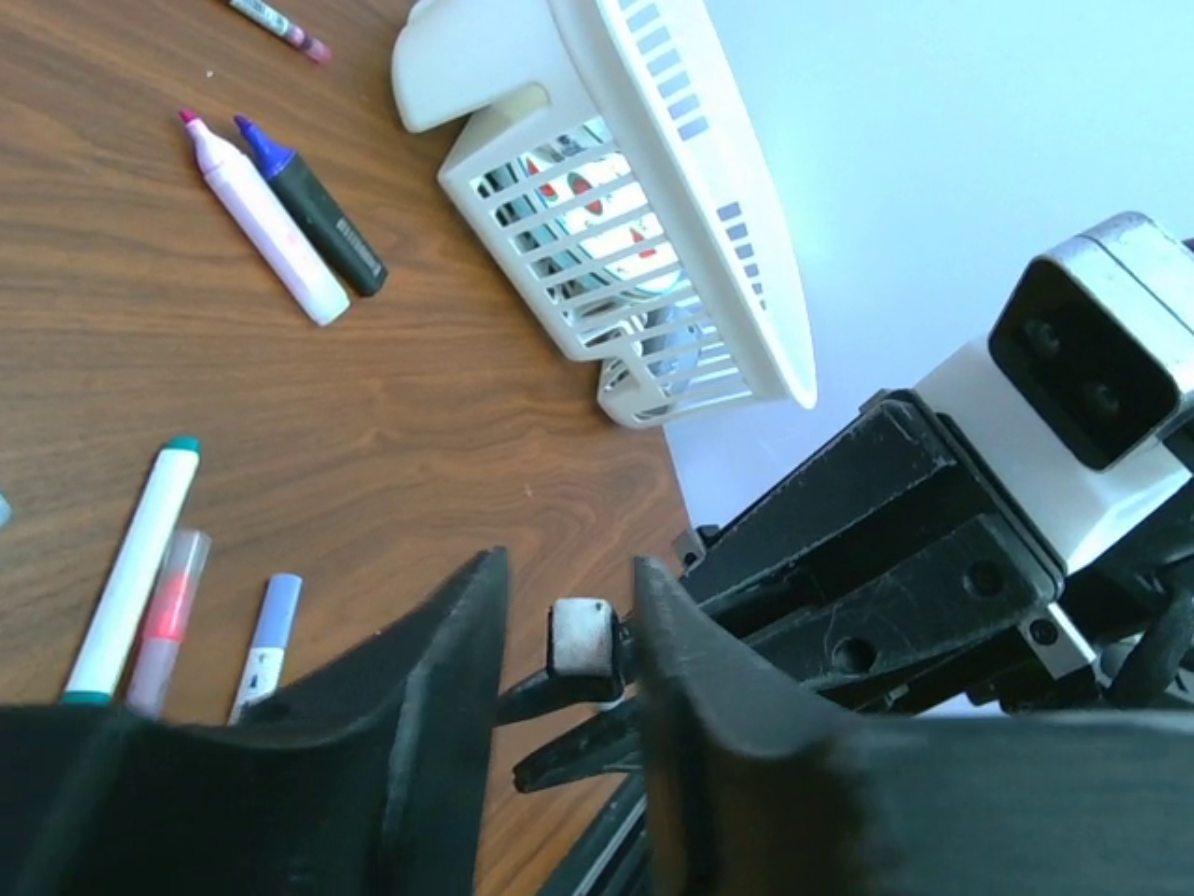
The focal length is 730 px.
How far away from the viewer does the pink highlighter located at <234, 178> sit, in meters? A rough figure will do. 0.31
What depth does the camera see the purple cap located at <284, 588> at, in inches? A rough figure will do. 11
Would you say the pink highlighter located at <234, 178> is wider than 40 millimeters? No
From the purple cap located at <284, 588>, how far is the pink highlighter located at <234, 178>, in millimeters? 178
